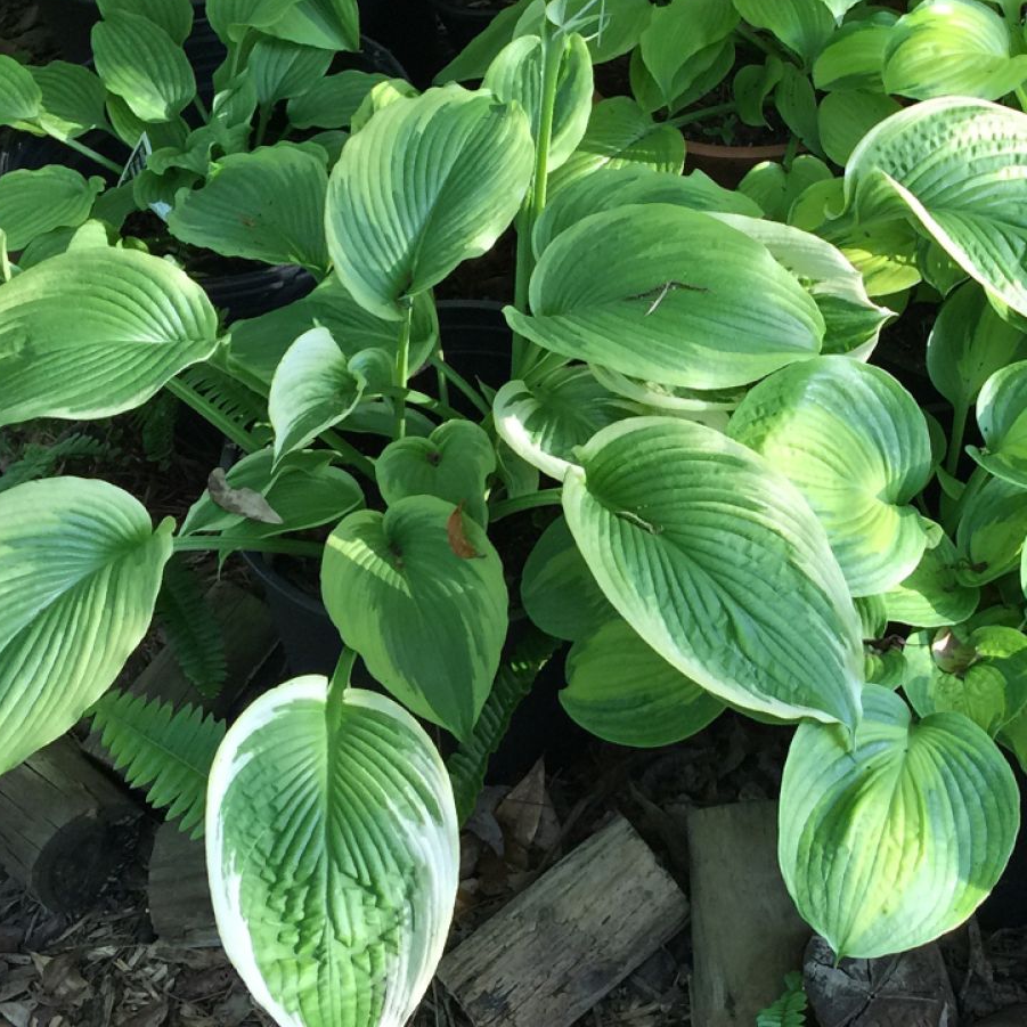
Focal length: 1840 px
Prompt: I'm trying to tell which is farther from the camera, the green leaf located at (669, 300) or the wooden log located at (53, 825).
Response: wooden log

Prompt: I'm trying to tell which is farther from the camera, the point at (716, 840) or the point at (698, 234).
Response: point at (716, 840)

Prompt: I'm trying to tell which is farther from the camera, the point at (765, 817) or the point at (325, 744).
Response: point at (765, 817)

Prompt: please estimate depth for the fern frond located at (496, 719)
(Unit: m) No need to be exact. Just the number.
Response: 1.6

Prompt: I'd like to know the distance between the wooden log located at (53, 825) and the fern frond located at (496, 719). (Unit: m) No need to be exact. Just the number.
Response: 0.4

